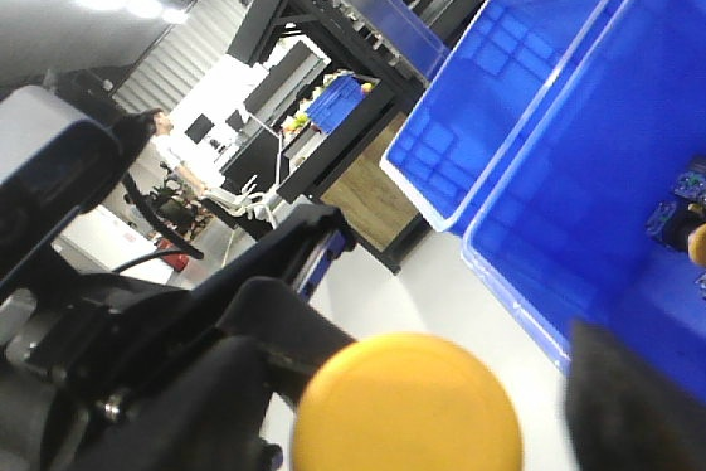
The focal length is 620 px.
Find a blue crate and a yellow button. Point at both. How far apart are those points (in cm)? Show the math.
Blue crate: pixel (535, 28), depth ≈ 93.0 cm
Yellow button: pixel (407, 431), depth ≈ 10.2 cm
Gap across the image ≈ 36.4 cm
Depth gap = 93.0 - 10.2 = 82.8 cm
Total distance = √(gap across the image² + depth gap²) = √(36.4² + 82.8²) = 90.4 cm
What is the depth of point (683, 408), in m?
0.083
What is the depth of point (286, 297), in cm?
17.6
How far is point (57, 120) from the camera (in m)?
0.159
